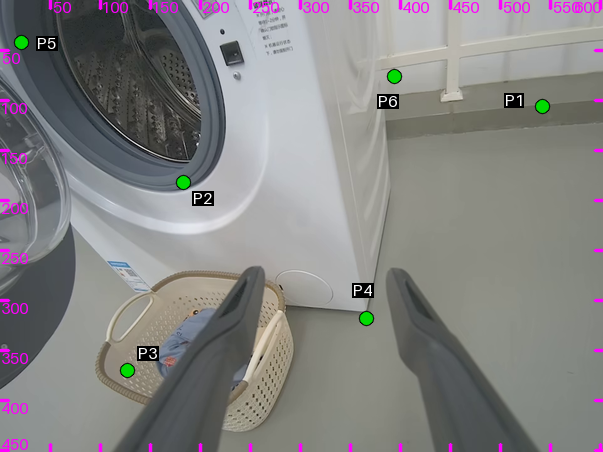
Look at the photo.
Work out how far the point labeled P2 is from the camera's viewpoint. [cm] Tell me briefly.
Approximately 47.0 centimeters.
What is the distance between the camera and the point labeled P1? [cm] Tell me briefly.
83.6 centimeters from the camera.
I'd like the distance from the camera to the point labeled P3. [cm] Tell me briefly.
Roughly 49.5 centimeters.
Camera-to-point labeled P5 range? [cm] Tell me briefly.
Estimated at 39.3 centimeters.
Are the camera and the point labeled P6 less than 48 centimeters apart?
nope
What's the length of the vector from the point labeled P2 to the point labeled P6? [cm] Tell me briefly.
Around 86.8 centimeters, point to point.
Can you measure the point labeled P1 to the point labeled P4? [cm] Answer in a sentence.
They're about 81.3 centimeters apart.
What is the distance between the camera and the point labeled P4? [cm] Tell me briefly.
53.5 centimeters.
